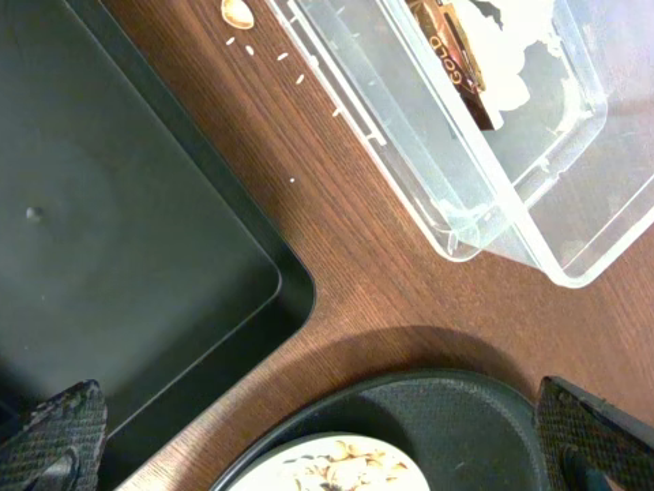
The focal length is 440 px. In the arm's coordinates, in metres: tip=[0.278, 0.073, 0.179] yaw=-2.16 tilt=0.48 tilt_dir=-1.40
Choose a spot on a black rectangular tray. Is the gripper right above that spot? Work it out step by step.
Black rectangular tray: at (94, 263)
Spot straight below the gripper: (214, 261)
Offset right in the picture ≈ -0.067 m
Offset up in the picture ≈ 0.002 m
Picture right, in the arm's axes = (cos(yaw), sin(yaw)) = (cos(-2.16), sin(-2.16)) = (-0.556, -0.831)
Picture up, in the arm's axes = (-sin(yaw), cos(yaw)) = (0.831, -0.556)
Move = offset right × picture right + offset up × picture up = -0.067 × (-0.556, -0.831) + 0.002 × (0.831, -0.556) = (0.039, 0.055) m
Target = tip + move = (0.278, 0.073) + (0.039, 0.055) = (0.317, 0.128) m
Length of the move = √(0.039² + 0.055²) = 0.067 m
Lined up (within 0.02 m)? 0.067 ≥ 0.02, so no
